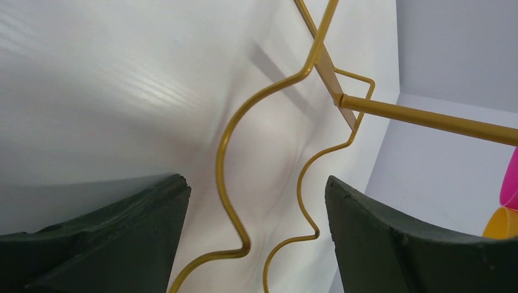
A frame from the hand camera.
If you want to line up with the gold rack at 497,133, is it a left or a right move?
Right
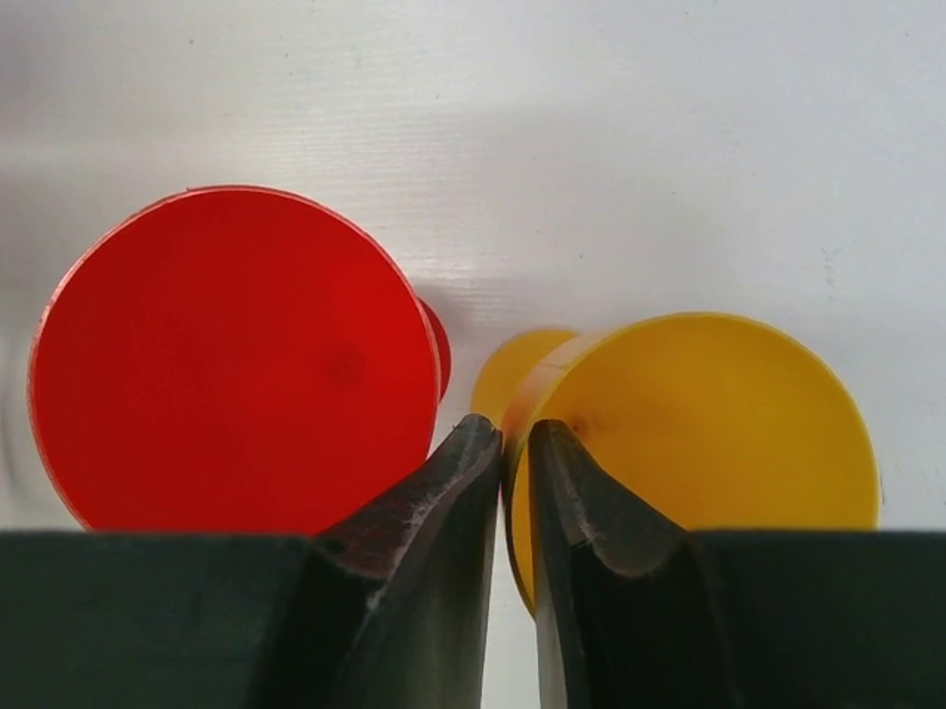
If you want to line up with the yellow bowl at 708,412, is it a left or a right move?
Right
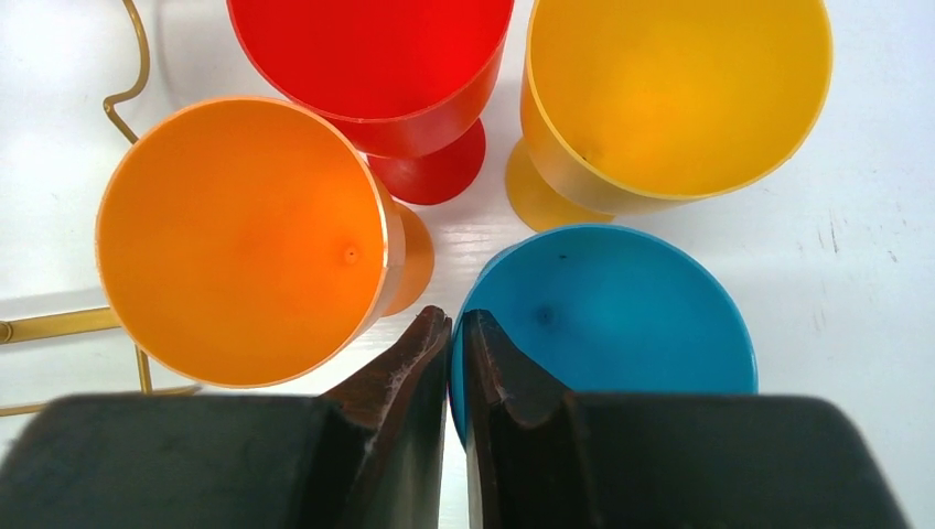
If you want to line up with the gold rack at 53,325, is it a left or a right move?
Left
